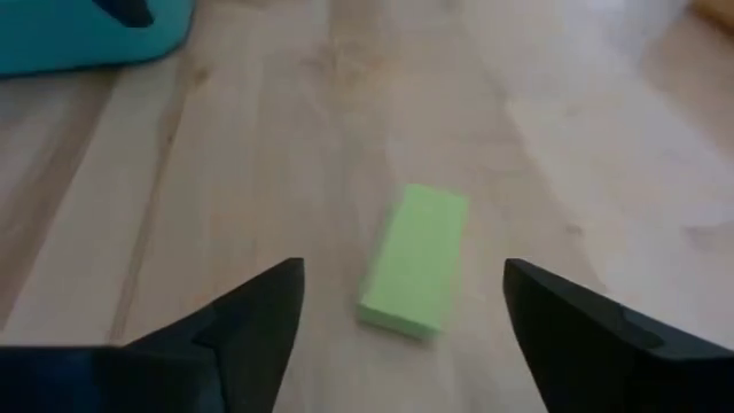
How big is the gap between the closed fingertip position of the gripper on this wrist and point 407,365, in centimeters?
4.3

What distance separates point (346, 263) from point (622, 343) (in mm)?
107

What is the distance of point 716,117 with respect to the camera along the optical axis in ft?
0.667

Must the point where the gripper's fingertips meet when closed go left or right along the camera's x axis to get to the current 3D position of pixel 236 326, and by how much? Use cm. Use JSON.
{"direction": "left", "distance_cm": 3.4}

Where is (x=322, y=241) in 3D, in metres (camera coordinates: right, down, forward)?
(-0.020, 0.015, 0.163)

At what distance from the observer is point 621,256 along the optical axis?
0.154m

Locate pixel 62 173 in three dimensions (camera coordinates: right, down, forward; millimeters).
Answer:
(-160, -18, 192)

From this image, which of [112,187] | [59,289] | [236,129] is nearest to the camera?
[59,289]

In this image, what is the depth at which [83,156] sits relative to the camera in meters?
0.200

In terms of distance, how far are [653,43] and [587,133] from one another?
0.380ft

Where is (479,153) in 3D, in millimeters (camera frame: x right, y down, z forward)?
(58, -28, 193)

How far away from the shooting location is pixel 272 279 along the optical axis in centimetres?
8.8

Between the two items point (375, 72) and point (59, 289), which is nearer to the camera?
point (59, 289)

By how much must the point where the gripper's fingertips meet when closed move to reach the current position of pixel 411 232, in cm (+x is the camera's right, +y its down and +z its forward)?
(0.7, -0.9, 4.1)

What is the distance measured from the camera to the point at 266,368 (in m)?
0.079

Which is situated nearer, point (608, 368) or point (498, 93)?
point (608, 368)

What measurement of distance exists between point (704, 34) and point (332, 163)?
0.274 meters

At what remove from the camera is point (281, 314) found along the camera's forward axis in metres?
0.086

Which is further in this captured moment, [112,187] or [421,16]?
[421,16]

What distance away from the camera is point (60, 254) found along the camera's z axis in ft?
0.534

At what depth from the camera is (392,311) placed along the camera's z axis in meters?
0.131

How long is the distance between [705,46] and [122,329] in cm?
36.8

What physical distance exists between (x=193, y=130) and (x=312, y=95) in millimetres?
71

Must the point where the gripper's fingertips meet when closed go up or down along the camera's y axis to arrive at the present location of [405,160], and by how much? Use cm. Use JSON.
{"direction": "up", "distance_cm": 4.3}

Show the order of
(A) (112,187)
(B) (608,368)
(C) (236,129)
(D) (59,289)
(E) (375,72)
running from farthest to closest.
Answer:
(E) (375,72)
(C) (236,129)
(A) (112,187)
(D) (59,289)
(B) (608,368)

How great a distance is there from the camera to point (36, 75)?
0.815 feet

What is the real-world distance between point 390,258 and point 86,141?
0.187 m
